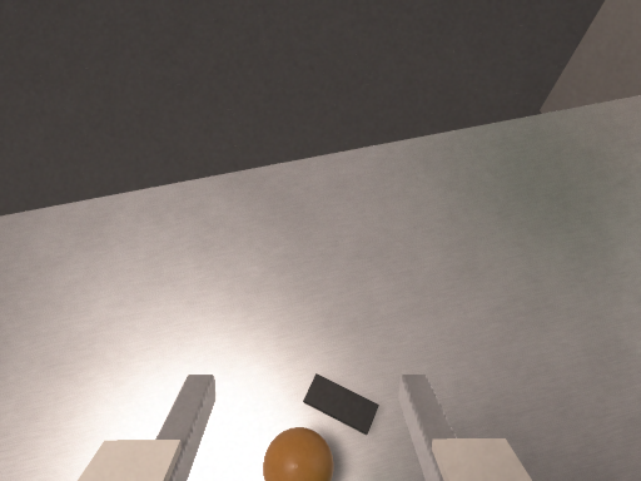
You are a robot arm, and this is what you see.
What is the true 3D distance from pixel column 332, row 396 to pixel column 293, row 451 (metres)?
0.07

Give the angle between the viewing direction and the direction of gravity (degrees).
28

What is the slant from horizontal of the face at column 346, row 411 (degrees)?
0

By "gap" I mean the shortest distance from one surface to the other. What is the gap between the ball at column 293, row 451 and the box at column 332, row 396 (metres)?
0.02

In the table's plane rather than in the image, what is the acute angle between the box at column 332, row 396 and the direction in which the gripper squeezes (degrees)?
26

